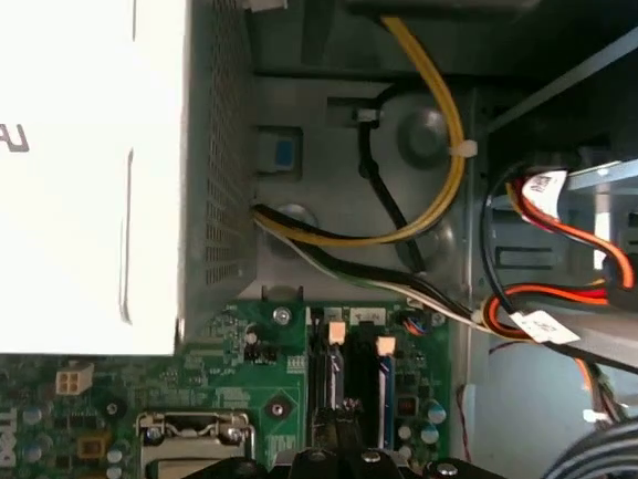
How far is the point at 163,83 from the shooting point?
0.197ft

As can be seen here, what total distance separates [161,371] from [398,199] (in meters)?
0.14

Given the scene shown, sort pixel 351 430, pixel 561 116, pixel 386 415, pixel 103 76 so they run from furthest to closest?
pixel 386 415, pixel 561 116, pixel 351 430, pixel 103 76

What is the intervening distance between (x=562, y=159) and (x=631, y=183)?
21 mm

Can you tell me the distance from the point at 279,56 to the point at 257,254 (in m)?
0.09

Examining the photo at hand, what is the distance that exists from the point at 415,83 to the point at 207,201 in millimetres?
169

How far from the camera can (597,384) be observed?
0.578 feet

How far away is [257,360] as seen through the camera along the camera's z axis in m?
0.20

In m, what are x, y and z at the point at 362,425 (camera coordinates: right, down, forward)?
(0.019, 0.082, 0.190)

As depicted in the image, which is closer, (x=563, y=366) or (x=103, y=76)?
(x=103, y=76)

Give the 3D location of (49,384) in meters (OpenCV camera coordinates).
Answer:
(-0.123, 0.066, 0.192)

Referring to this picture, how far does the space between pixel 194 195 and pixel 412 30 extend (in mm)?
131

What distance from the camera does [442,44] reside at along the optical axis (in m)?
0.17

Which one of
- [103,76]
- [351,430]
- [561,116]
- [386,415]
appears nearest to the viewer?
[103,76]

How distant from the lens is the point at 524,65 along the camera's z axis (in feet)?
0.64

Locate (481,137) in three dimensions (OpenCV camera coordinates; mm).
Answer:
(79, -50, 217)

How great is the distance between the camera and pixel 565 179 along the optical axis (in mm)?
149

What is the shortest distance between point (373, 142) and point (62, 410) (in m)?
0.19

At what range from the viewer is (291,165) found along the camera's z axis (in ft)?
0.70

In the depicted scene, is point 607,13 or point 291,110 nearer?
point 607,13

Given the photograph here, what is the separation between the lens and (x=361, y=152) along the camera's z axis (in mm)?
217

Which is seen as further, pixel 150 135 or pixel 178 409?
pixel 178 409

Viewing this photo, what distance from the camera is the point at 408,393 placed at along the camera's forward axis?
204mm
